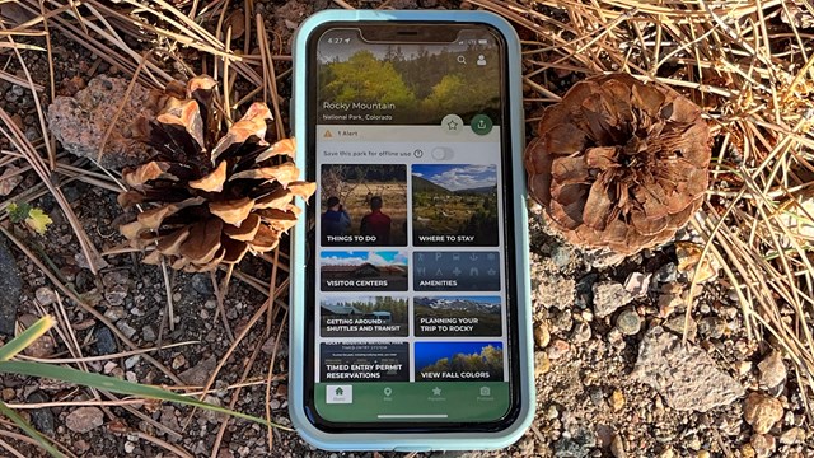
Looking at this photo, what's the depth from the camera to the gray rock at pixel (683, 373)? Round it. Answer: About 48cm
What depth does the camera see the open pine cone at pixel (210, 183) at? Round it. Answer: About 41cm
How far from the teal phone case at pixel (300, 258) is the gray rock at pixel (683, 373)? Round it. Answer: About 15cm
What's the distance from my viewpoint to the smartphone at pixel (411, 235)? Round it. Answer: About 47cm
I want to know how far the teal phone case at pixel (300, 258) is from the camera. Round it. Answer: About 46cm
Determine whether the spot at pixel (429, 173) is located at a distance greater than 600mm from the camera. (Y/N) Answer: N
